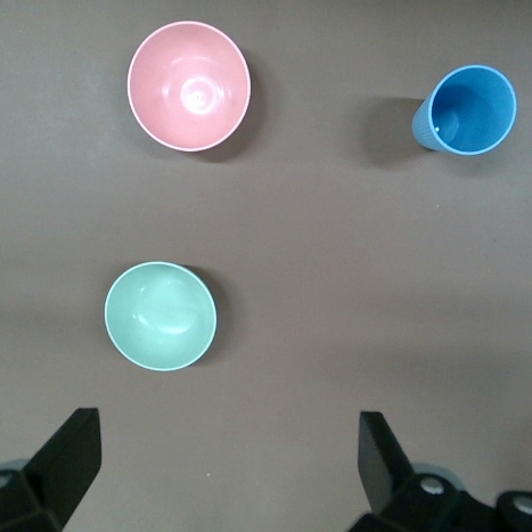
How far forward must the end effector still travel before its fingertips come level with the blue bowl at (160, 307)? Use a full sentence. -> Only counting the approach direction, the blue bowl at (160, 307) is forward of the fingertip plane by 41.2 centimeters.
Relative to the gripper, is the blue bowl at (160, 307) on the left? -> Yes.
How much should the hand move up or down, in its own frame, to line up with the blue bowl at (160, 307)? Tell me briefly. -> The gripper should go 4.9 centimeters down.
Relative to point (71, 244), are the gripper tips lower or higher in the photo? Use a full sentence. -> In the photo, the gripper tips appear lower than point (71, 244).
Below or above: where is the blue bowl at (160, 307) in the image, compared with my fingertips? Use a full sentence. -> The blue bowl at (160, 307) appears above the fingertips in the image.
